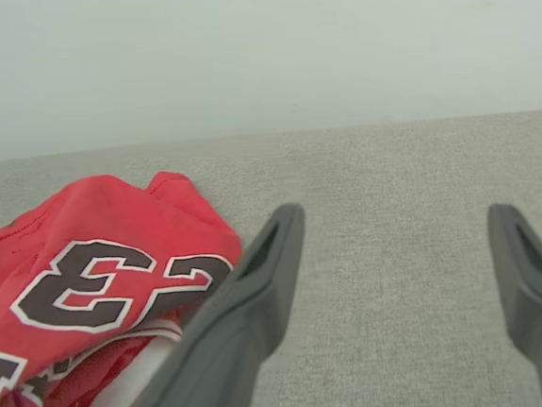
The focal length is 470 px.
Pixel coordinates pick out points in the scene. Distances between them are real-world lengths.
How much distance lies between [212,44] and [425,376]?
53.6cm

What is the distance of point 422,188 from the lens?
1.127ft

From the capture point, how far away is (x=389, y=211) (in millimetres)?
330

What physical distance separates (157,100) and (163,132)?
0.050m

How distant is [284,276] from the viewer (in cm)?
9.4

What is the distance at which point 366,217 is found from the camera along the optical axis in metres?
0.328

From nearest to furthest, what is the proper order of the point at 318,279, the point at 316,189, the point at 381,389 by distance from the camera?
the point at 381,389 < the point at 318,279 < the point at 316,189

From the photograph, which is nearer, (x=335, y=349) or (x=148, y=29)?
(x=335, y=349)

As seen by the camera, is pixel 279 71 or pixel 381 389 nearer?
pixel 381 389

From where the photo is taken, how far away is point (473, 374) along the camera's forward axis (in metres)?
0.217

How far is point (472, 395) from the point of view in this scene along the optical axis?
21.0 cm

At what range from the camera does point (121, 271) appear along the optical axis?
0.259m

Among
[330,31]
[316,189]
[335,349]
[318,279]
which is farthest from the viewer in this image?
[330,31]

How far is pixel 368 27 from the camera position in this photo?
582 millimetres

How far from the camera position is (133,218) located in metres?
0.314

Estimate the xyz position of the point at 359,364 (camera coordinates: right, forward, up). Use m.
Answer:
(0.045, 0.239, -0.083)

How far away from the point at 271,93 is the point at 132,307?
1.574ft

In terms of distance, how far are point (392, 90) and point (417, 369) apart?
0.475 meters

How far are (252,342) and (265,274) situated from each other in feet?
0.043

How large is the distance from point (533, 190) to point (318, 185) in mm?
170

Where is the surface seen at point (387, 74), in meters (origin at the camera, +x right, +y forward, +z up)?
(0.156, 0.613, 0.179)

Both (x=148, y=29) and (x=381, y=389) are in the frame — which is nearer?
(x=381, y=389)

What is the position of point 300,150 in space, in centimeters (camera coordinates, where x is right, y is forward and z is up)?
(2.7, 44.4, 5.1)
